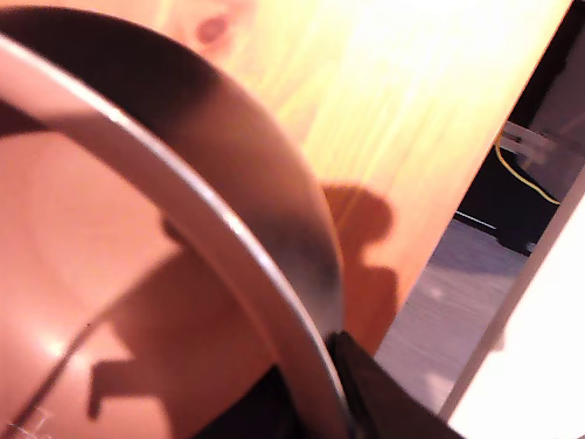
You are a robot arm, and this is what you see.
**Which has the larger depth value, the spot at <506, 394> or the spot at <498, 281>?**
The spot at <498, 281>.

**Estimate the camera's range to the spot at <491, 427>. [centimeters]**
30 cm.

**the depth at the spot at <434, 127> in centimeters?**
27 cm.

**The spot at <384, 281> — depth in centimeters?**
29 cm.

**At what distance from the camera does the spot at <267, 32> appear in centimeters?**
27 cm.

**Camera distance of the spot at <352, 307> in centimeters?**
30 cm.

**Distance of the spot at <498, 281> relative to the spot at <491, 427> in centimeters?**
83 cm.

